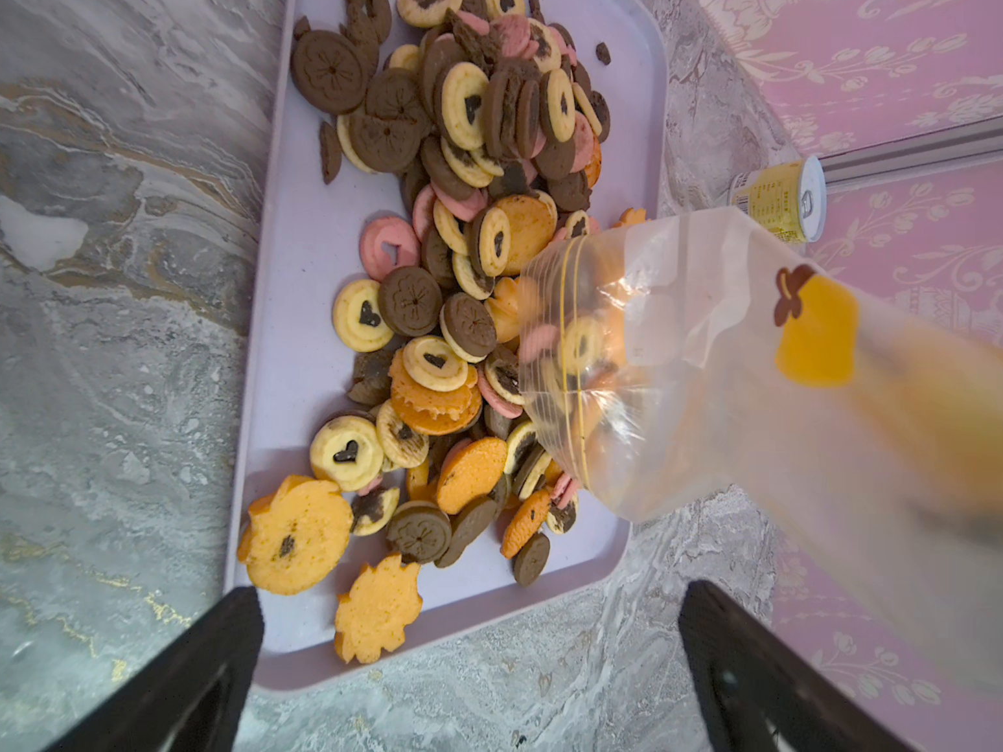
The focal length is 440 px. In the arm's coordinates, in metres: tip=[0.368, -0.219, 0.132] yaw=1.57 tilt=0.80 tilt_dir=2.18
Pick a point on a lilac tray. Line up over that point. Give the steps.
Lilac tray: pixel (299, 364)
Where the gripper would land: (308, 484)
Gap right in the image ≈ 0.002 m
Gap up in the image ≈ 0.044 m
Image right, in the arm's axes = (cos(yaw), sin(yaw)) = (cos(1.57), sin(1.57)) = (0.001, 1.000)
Image up, in the arm's axes = (-sin(yaw), cos(yaw)) = (-1.000, 0.001)
Move = gap right × image right + gap up × image up = 0.002 × (0.001, 1.000) + 0.044 × (-1.000, 0.001) = (-0.044, 0.002) m
New position = tip + move = (0.368, -0.219) + (-0.044, 0.002) = (0.324, -0.217) m
Distance to move = √((-0.044)² + 0.002²) = 0.044 m
Lined up before moving (within 0.02 m)? 0.044 ≥ 0.02, so no
